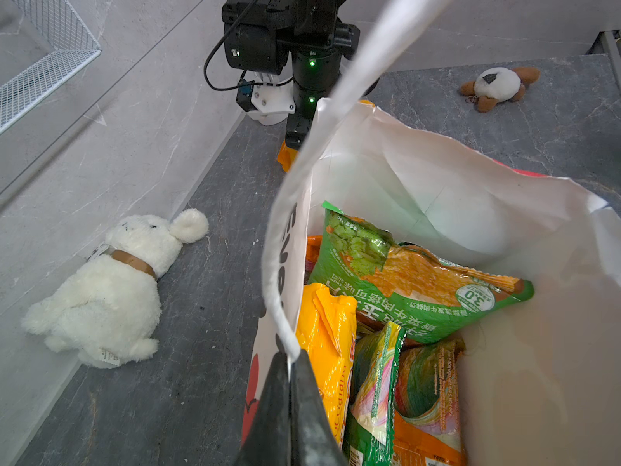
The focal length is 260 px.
[request] Which of the spot at <323, 258> or the yellow-orange packet at <325, 335> is the shorter distance from the camera?
[reply] the yellow-orange packet at <325, 335>
[request] I want to know how far the spot at <204, 46> is from the camera. [centimetres]
[reply] about 57.2 cm
[request] camera to the spot at <588, 99> distance pls
[centimetres]
[reply] about 43.7 cm
[request] Can you tell me which is farther away, the spot at <599, 151> or the spot at <325, 380>?
[reply] the spot at <599, 151>
[request] Could you tell me how far apart the spot at <599, 151> and the spot at <112, 377> really are (centimetres)?
[reply] about 77.5 cm
